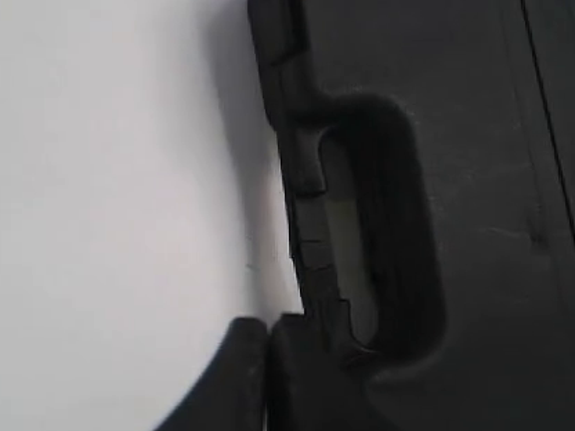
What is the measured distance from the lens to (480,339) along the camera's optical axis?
0.27 meters

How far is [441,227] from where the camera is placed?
0.28 metres

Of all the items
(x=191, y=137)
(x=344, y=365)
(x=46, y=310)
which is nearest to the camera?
(x=344, y=365)

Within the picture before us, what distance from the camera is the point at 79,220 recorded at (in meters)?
0.30

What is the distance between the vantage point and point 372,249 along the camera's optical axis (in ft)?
0.96

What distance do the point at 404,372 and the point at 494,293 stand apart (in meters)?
0.05

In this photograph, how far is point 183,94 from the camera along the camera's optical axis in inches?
12.76

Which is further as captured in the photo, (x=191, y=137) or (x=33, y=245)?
(x=191, y=137)

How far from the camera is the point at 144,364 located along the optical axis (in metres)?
0.30

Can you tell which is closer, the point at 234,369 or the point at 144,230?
the point at 234,369

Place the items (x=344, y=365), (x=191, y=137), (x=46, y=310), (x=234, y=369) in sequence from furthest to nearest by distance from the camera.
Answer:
(x=191, y=137) → (x=46, y=310) → (x=344, y=365) → (x=234, y=369)

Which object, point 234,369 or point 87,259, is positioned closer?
point 234,369

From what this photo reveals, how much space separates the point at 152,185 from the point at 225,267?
2.01 inches

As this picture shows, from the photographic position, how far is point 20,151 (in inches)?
11.75

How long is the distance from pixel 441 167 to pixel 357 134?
38mm

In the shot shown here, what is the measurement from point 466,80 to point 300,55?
7.2cm

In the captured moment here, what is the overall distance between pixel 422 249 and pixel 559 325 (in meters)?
0.06

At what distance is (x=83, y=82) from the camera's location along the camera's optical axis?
12.25 inches

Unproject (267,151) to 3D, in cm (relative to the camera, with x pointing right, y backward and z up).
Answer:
(-1.0, -33.2, 3.1)

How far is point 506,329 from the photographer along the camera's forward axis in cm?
27.7

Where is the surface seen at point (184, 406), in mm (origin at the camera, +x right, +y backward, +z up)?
(-13, -85, -24)

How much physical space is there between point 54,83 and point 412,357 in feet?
0.65

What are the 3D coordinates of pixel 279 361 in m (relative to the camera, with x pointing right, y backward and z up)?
(-0.001, -0.099, -0.021)
